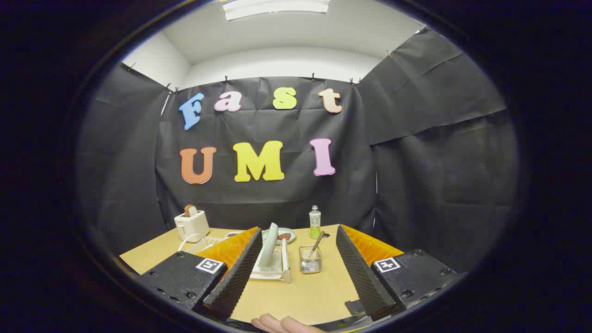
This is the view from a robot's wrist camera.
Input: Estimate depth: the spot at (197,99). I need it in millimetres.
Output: 879
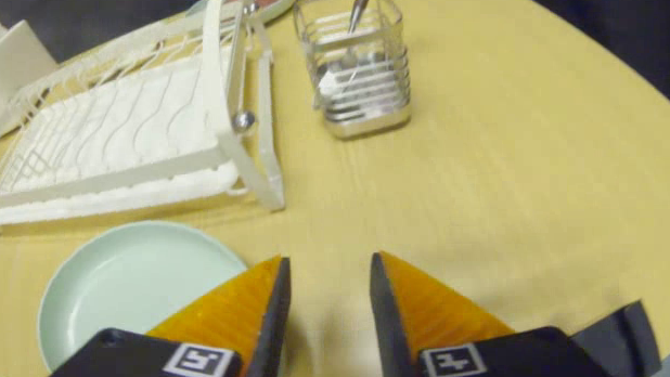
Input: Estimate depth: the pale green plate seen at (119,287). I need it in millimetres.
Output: 215
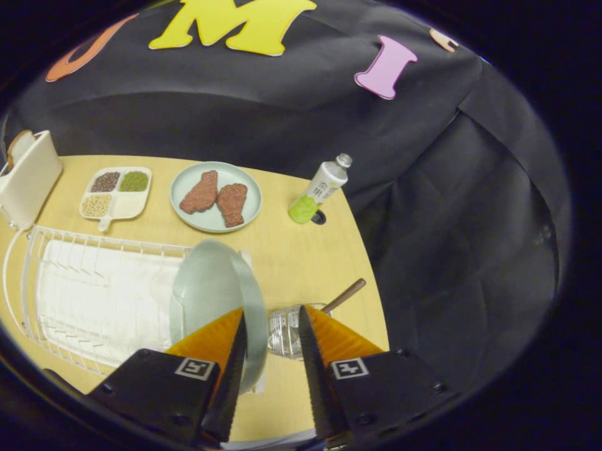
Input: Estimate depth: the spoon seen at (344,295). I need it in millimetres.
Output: 270
